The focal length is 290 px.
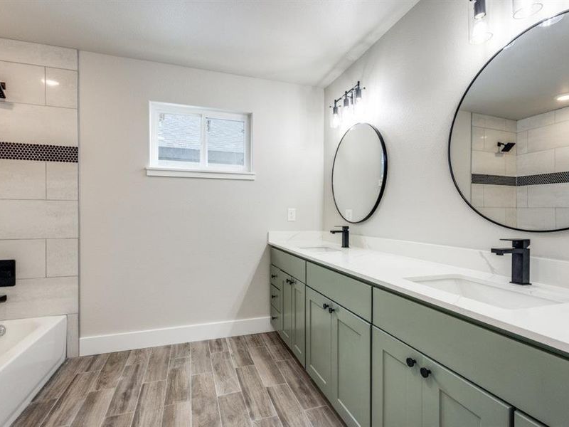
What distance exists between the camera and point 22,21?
1.97 meters

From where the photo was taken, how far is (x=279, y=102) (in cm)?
281

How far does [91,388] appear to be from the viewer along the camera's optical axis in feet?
6.21

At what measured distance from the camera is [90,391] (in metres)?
1.87

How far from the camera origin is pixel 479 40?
126cm

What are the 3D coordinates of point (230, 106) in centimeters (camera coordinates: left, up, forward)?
(49, 98, 268)

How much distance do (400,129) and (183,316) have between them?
2.30 m

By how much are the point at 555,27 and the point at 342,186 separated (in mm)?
1631

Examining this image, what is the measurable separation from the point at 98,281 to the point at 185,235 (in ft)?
2.47

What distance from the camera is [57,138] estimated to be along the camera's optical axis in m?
2.27

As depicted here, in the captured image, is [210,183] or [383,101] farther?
[210,183]

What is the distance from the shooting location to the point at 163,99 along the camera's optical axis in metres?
2.50

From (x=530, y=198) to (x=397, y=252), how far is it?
0.84 metres

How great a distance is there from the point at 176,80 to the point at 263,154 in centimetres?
97

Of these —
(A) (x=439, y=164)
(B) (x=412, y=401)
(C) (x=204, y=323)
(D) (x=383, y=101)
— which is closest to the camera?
(B) (x=412, y=401)

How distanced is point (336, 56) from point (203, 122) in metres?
1.28

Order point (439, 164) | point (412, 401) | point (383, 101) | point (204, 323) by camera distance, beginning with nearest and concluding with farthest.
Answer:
point (412, 401), point (439, 164), point (383, 101), point (204, 323)

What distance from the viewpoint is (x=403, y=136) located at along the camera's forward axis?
1.86m

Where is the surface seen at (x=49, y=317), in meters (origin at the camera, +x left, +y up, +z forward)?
(1.78, -0.79, 2.24)

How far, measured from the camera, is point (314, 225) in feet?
9.56

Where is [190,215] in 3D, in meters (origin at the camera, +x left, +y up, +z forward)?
(0.82, -0.02, 2.58)

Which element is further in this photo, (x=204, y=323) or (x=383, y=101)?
(x=204, y=323)
